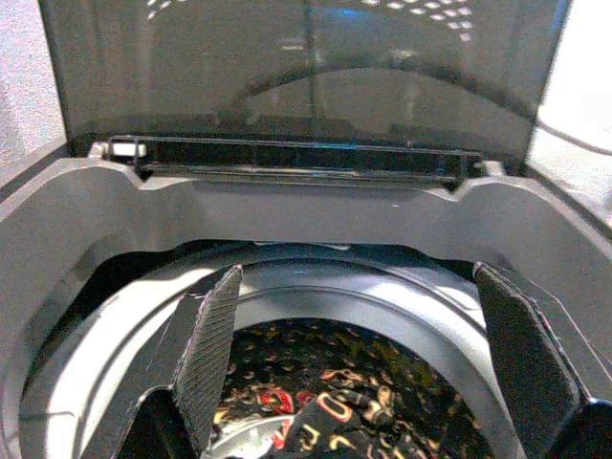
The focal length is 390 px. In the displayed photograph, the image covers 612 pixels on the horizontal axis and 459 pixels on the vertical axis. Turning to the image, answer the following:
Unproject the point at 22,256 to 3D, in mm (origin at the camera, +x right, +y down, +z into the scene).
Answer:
(-189, 19, 254)

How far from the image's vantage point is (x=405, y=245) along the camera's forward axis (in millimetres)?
389

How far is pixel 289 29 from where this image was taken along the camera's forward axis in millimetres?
309

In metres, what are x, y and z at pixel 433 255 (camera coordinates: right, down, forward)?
(0.126, 0.028, 0.387)

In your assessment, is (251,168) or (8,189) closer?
(8,189)

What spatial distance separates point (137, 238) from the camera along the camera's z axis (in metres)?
0.340

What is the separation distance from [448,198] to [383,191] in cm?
5.8

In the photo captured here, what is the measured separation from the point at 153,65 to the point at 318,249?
244 mm

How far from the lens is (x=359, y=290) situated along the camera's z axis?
450mm

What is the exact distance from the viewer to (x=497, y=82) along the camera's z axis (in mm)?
332

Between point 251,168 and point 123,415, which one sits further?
point 251,168

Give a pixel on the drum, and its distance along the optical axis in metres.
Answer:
[382, 312], 0.453 metres

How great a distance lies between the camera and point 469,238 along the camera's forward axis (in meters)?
0.362

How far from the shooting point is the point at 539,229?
31.3cm

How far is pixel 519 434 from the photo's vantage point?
0.082m

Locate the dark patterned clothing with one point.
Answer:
[325,392]

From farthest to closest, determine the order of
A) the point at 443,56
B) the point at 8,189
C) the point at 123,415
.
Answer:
1. the point at 443,56
2. the point at 8,189
3. the point at 123,415

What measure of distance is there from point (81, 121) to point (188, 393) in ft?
1.062

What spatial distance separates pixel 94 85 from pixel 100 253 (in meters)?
0.138
